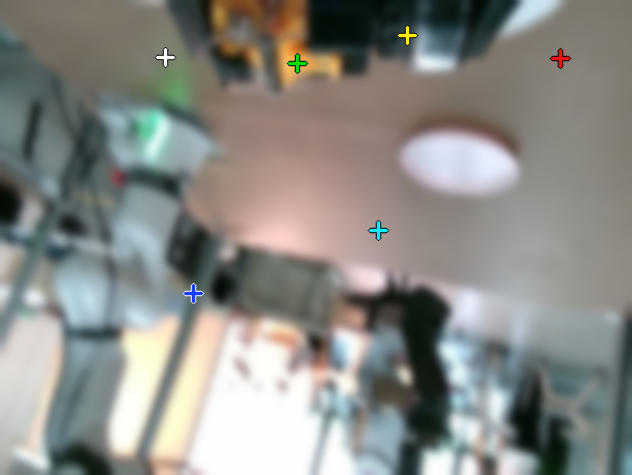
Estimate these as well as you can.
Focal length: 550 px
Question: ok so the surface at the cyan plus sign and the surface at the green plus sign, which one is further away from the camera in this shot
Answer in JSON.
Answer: {"answer": "surface at the cyan plus sign"}

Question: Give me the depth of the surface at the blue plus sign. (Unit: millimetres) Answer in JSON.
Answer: {"answer_mm": 1712}

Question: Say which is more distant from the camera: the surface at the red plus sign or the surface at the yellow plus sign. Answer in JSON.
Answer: {"answer": "surface at the red plus sign"}

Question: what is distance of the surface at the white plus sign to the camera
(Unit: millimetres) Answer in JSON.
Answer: {"answer_mm": 847}

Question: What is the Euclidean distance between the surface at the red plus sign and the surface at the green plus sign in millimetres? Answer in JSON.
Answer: {"answer_mm": 591}

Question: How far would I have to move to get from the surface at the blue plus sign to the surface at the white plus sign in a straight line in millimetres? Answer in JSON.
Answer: {"answer_mm": 991}

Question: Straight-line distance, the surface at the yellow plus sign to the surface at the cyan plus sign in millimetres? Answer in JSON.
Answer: {"answer_mm": 1185}

